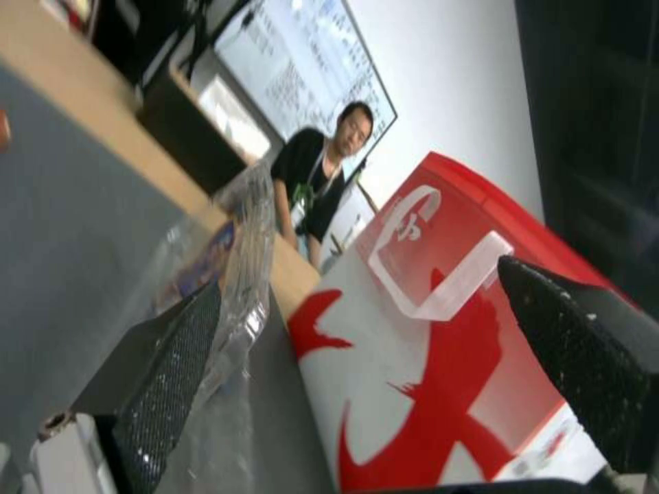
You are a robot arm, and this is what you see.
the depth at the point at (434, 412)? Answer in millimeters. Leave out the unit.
305
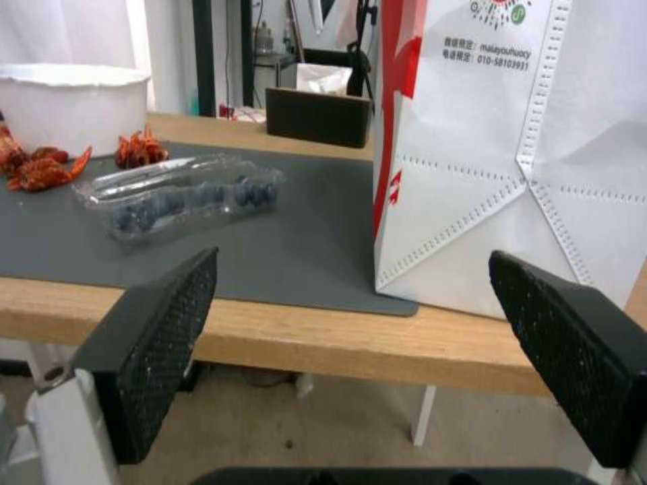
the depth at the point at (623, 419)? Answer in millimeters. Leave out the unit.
69
